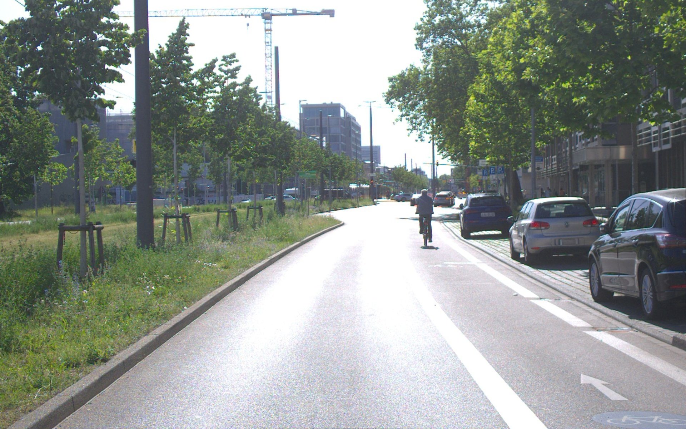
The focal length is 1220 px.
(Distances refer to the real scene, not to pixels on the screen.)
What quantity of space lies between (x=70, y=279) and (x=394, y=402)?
8.54 m

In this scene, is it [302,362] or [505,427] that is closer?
[505,427]

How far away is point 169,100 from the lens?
29.8 metres

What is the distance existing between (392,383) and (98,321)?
14.9 feet

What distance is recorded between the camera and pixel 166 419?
8.56 metres

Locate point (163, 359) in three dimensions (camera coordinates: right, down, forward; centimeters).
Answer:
(-168, 140, 1155)

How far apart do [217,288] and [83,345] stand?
808 centimetres

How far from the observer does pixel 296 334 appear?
14.0 metres

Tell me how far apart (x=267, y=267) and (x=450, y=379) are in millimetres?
13999

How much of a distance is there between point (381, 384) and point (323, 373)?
742 millimetres

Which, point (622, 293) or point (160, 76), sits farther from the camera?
point (160, 76)

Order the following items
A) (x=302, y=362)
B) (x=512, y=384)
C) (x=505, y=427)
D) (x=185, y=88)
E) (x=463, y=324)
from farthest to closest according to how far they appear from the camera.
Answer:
(x=185, y=88), (x=463, y=324), (x=302, y=362), (x=512, y=384), (x=505, y=427)

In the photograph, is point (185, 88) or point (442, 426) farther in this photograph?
point (185, 88)

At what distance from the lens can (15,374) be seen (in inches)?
377

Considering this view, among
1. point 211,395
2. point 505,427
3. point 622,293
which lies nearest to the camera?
point 505,427

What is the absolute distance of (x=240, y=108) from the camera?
40.9m

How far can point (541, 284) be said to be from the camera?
22367mm

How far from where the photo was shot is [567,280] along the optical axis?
22770 millimetres

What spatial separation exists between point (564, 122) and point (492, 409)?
3274cm

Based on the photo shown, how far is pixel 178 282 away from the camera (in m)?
18.6

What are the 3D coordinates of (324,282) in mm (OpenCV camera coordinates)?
(-284, 1280, 21836)

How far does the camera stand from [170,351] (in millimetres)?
12307

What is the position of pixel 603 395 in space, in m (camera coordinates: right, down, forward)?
(2.11, 1.48, 9.83)
